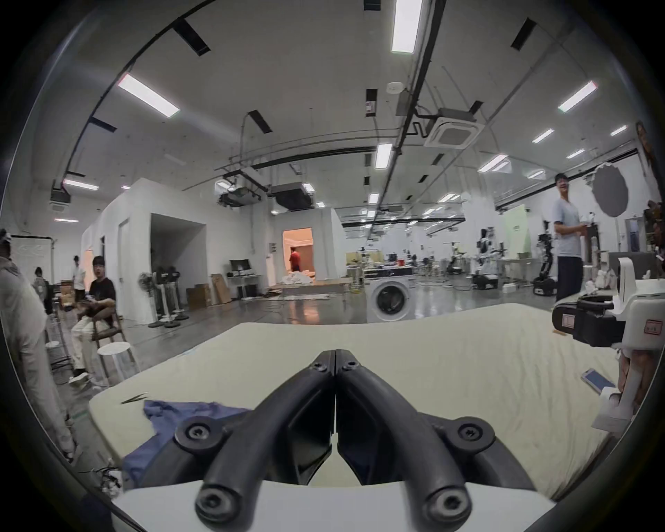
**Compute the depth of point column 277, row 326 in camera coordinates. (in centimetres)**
119.5 cm

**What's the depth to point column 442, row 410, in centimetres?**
35.5 cm

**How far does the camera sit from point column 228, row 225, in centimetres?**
590.7 cm

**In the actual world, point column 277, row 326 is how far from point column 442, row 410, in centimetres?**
105.0 cm

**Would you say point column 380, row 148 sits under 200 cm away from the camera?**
no

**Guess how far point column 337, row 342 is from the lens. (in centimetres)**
89.8 cm

